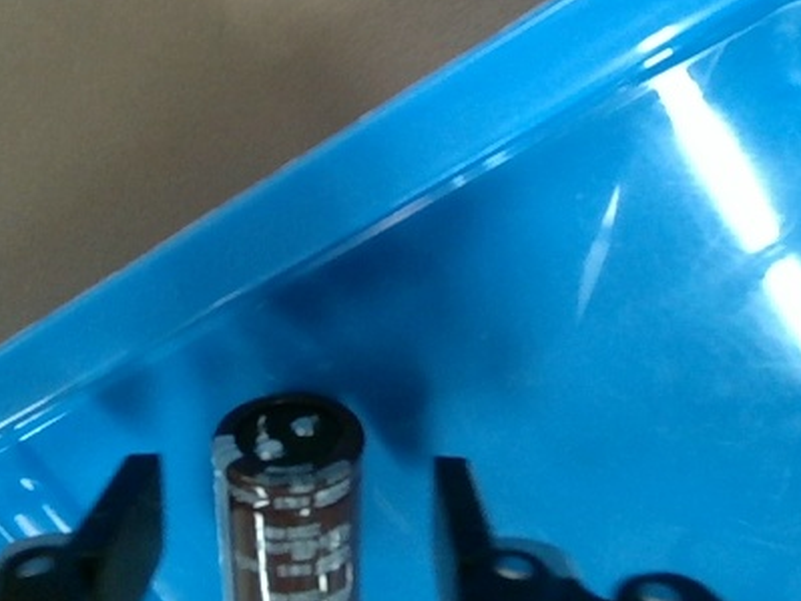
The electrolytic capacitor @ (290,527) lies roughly 2.2 centimetres from the fingertips.
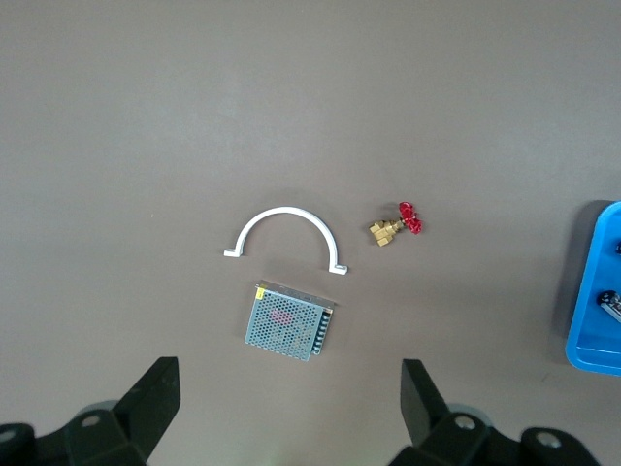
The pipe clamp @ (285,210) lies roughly 44.0 centimetres from the fingertips.
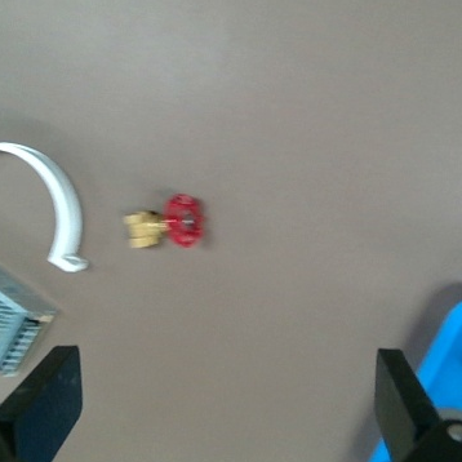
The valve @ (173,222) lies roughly 31.3 centimetres from the fingertips.
